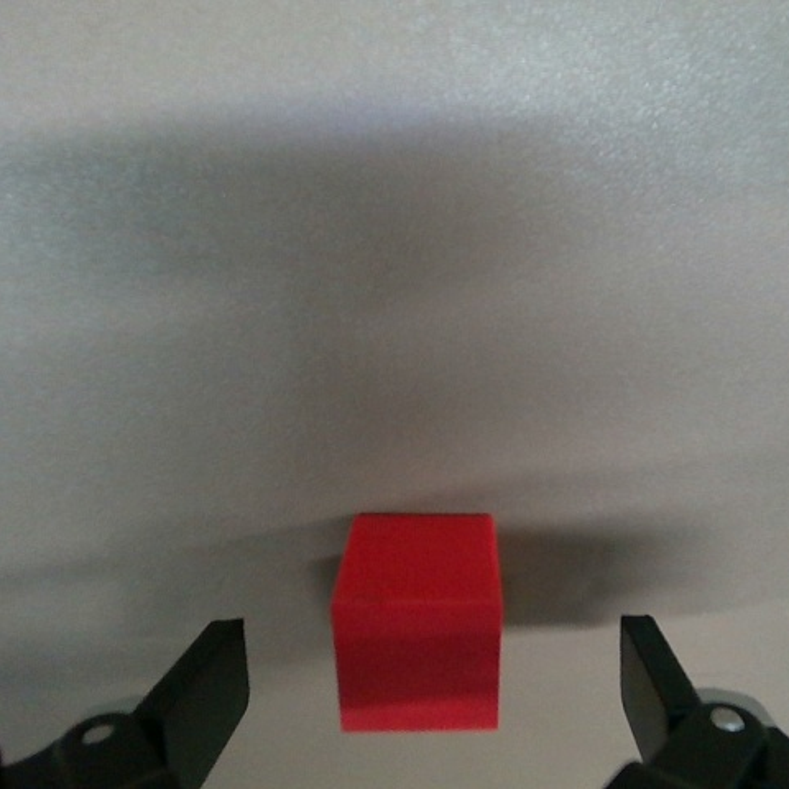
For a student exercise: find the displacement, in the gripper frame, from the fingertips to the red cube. The move is 0 cm to the left, 2 cm up and 3 cm back.
